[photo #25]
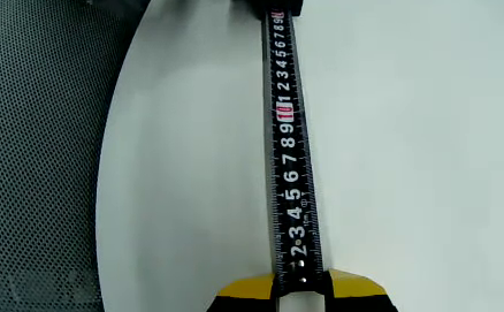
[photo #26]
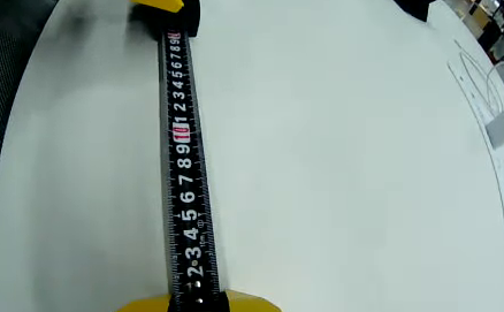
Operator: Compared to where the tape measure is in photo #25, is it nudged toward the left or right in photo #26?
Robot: left
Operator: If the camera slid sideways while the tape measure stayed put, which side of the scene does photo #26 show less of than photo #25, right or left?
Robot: left
